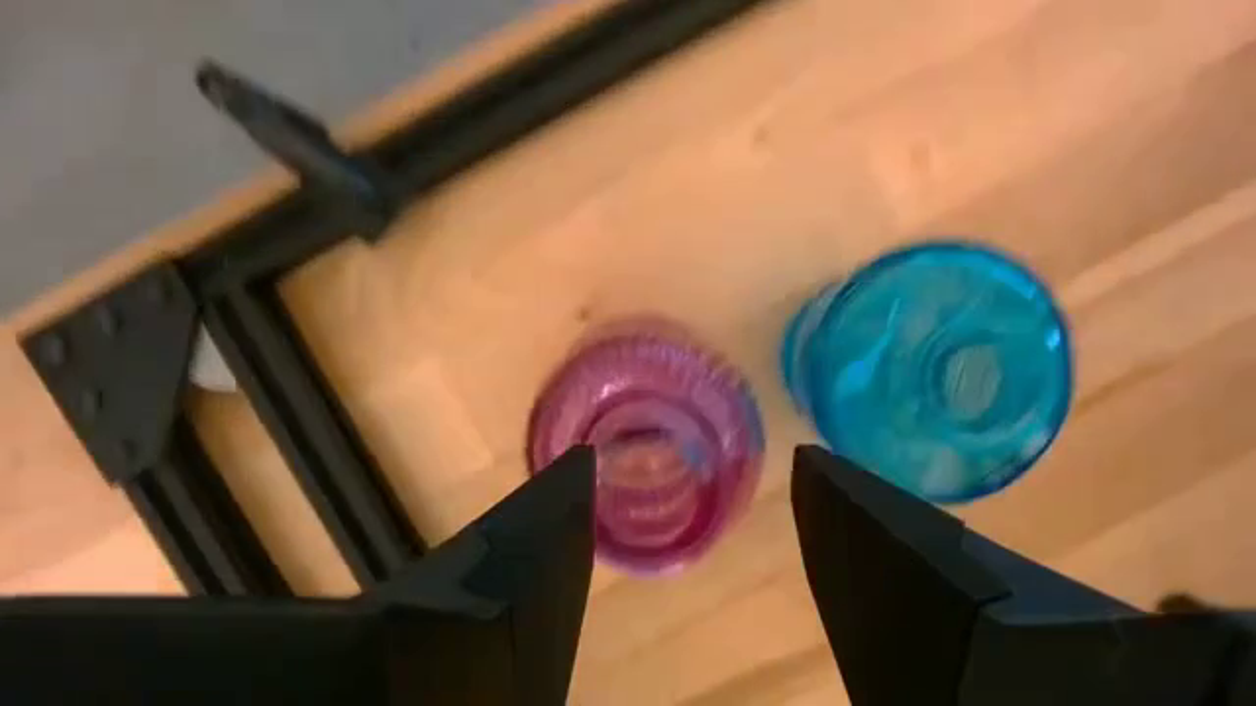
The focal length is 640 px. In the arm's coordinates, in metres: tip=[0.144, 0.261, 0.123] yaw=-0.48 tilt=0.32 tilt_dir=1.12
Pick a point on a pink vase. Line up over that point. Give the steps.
Pink vase: at (644, 442)
Spot straight below the gripper: (683, 446)
Gap right in the picture ≈ -0.009 m
Gap up in the picture ≈ 0.001 m
Picture right, in the arm's axes = (cos(yaw), sin(yaw)) = (cos(-0.48), sin(-0.48)) = (0.887, -0.462)
Picture up, in the arm's axes = (-sin(yaw), cos(yaw)) = (0.462, 0.887)
Move = gap right × picture right + gap up × picture up = -0.009 × (0.887, -0.462) + 0.001 × (0.462, 0.887) = (-0.008, 0.005) m
New position = tip + move = (0.144, 0.261) + (-0.008, 0.005) = (0.136, 0.266) m
Distance to move = √((-0.008)² + 0.005²) = 0.009 m
Lined up before moving (within 0.02 m)? 0.009 < 0.02, so yes
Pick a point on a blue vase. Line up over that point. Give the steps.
Blue vase: at (933, 367)
Spot straight below the gripper: (683, 446)
Gap right in the picture ≈ 0.061 m
Gap up in the picture ≈ 0.016 m
Picture right, in the arm's axes = (cos(yaw), sin(yaw)) = (cos(-0.48), sin(-0.48)) = (0.887, -0.462)
Picture up, in the arm's axes = (-sin(yaw), cos(yaw)) = (0.462, 0.887)
Move = gap right × picture right + gap up × picture up = 0.061 × (0.887, -0.462) + 0.016 × (0.462, 0.887) = (0.061, -0.014) m
New position = tip + move = (0.144, 0.261) + (0.061, -0.014) = (0.205, 0.247) m
Distance to move = √(0.061² + (-0.014)²) = 0.063 m
Lined up before moving (within 0.02 m)? 0.063 ≥ 0.02, so no
